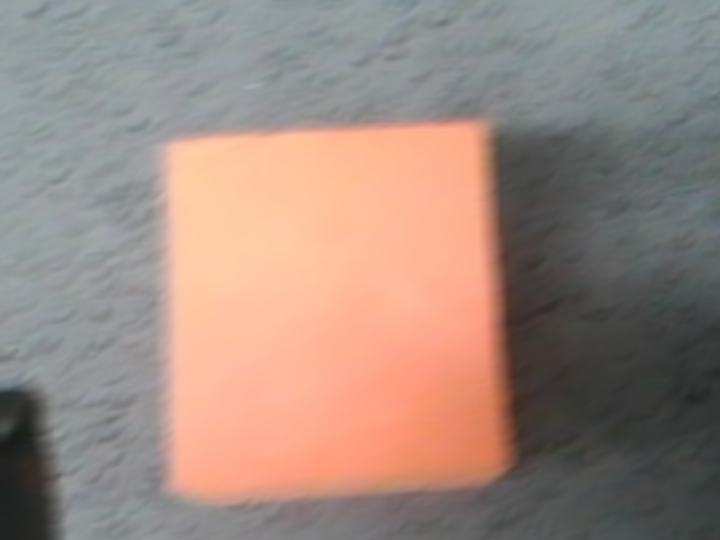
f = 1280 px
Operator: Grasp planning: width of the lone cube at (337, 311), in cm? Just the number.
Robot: 5.8
